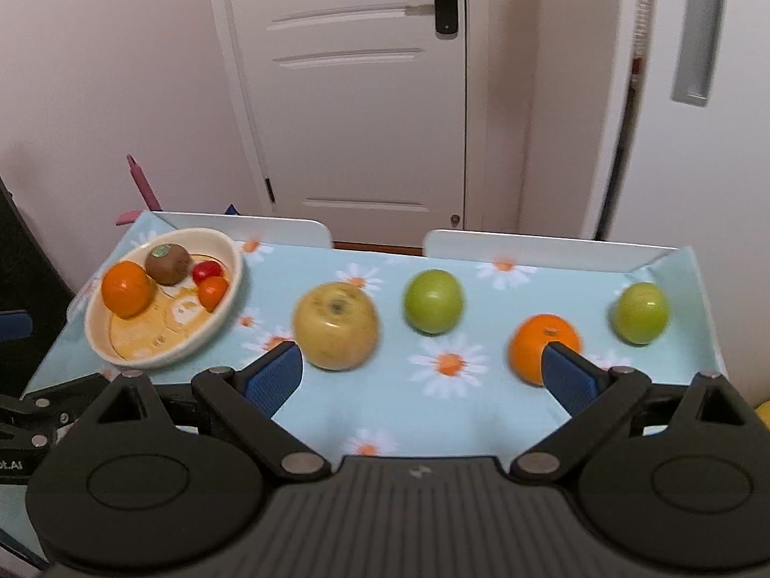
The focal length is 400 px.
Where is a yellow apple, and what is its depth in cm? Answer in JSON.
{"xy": [337, 324], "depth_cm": 29.4}
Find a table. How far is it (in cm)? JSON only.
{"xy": [467, 405], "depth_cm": 29.4}
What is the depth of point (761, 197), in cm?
36.4
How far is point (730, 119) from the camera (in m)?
0.32
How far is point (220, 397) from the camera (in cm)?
7.4
